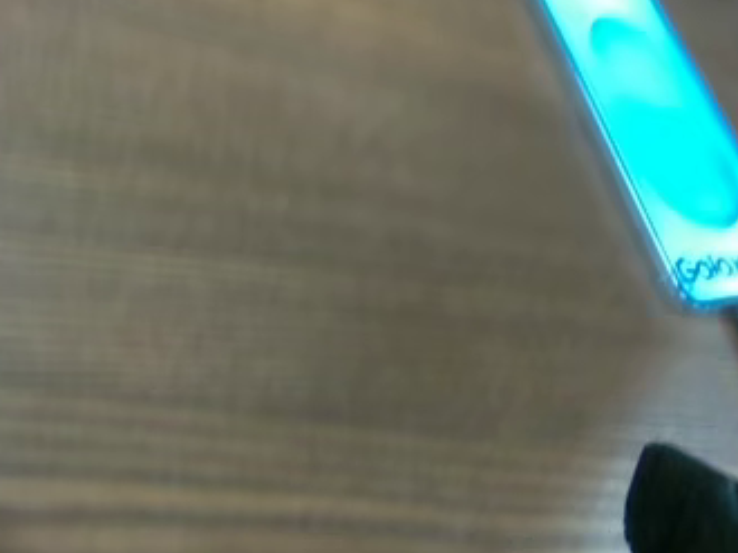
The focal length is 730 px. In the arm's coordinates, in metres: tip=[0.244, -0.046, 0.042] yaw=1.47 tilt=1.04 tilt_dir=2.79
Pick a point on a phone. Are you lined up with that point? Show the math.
Phone: pixel (723, 249)
Going straight down, the gripper lands at: (168, 530)
Error right in the picture ~ 0.185 m
Error up in the picture ~ 0.100 m
Picture right, in the arm's axes = (cos(yaw), sin(yaw)) = (cos(1.47), sin(1.47)) = (0.101, 0.995)
Picture up, in the arm's axes = (-sin(yaw), cos(yaw)) = (-0.995, 0.101)
Move = error right * picture right + error up * picture up = 0.185 * (0.101, 0.995) + 0.100 * (-0.995, 0.101) = (-0.081, 0.194) m
Target = tip + move = (0.244, -0.046) + (-0.081, 0.194) = (0.163, 0.148) m
Distance to move = sqrt((-0.081)**2 + 0.194**2) = 0.210 m
Lined up (within 0.02 m)? 0.210 >= 0.02, so no
